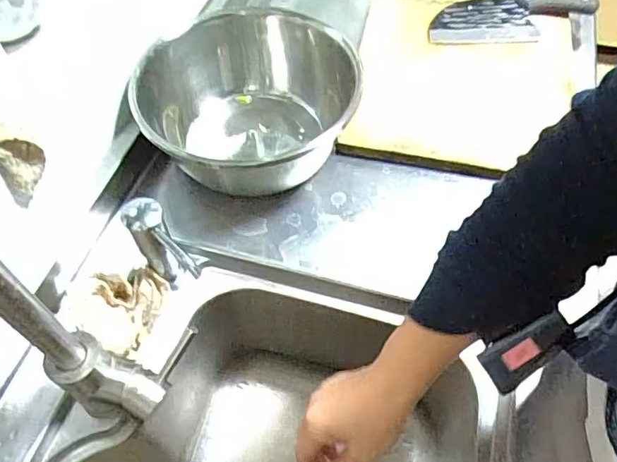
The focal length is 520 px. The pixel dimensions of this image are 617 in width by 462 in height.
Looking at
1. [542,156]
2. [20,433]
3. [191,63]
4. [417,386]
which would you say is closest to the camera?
[542,156]

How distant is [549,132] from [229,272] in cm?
36.0

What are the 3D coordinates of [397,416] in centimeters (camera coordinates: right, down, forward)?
(7.0, 14.7, 41.2)

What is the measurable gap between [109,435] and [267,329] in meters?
0.220

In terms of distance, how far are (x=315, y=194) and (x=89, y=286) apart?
0.877 feet

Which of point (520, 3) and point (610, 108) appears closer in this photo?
point (610, 108)

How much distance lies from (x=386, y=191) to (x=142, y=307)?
30.3cm

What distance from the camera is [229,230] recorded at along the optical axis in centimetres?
59.5

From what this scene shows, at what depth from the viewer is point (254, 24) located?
673mm

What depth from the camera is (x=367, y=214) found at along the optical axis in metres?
0.610

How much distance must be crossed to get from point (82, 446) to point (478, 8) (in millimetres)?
773

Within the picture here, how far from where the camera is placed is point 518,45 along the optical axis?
783mm

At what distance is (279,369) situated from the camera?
2.273 ft

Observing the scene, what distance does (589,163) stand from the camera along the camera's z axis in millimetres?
339

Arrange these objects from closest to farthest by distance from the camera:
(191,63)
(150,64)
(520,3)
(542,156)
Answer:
(542,156) → (150,64) → (191,63) → (520,3)

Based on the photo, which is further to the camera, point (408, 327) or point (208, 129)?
point (208, 129)

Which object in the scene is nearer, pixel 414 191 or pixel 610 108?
pixel 610 108

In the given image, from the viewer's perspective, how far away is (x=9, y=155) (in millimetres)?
448

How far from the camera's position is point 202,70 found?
66.6 centimetres

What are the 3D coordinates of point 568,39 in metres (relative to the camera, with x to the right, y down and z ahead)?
(0.394, -0.291, 0.793)

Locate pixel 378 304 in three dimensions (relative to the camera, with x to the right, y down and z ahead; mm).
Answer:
(75, 78, 556)

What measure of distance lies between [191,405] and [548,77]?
0.730 m

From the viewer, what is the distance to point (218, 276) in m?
0.588
